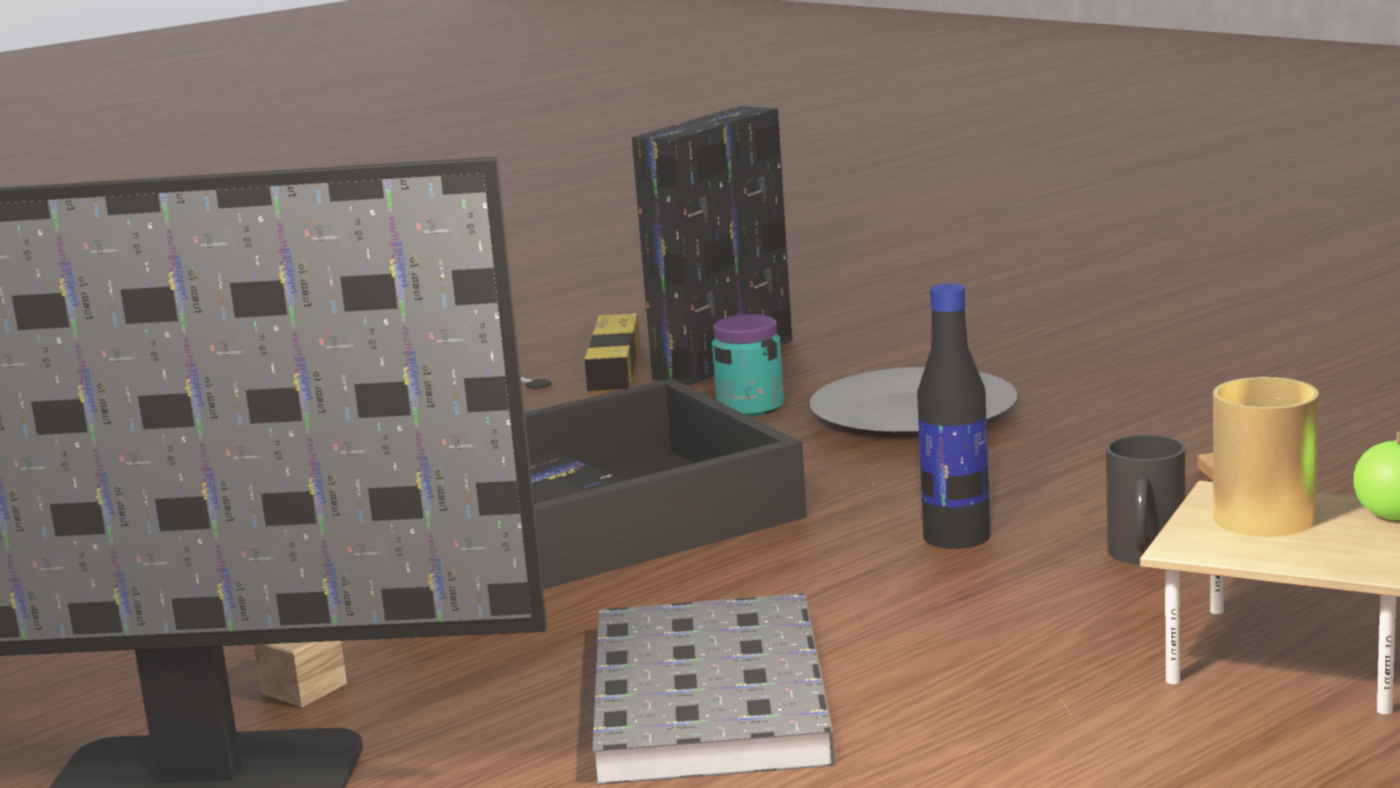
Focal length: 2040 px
At what distance from the camera does the bottle appear?
6 feet

Could you tell me whether the bottle would fit into a gap 0.3 feet wide? (Y/N)
Y

Which is the more faraway one, the box at pixel <710, 233> or the cube at pixel <300, 670>?
the box

